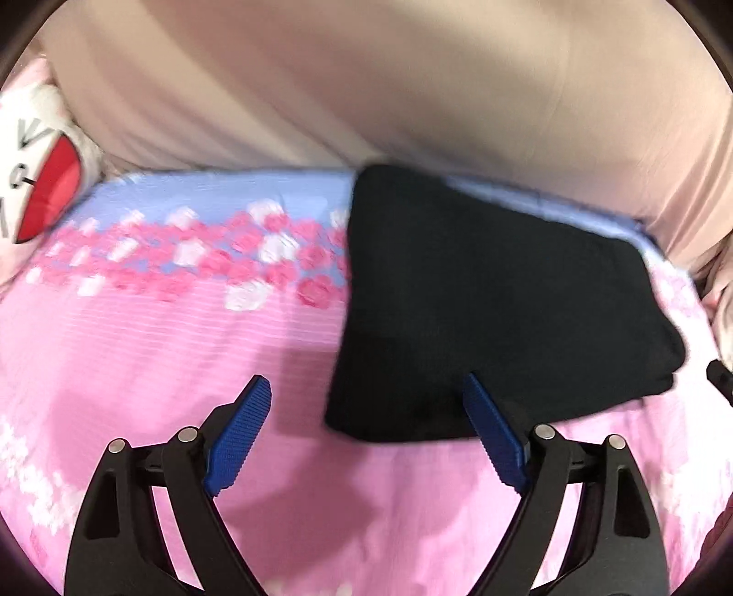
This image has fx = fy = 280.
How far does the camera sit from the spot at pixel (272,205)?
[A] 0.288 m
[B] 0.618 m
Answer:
A
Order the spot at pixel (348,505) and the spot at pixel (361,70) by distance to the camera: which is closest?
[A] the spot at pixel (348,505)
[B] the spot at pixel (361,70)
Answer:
A
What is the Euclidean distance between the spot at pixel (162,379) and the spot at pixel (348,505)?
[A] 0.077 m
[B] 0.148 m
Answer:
B
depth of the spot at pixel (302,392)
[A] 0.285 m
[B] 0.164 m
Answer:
B
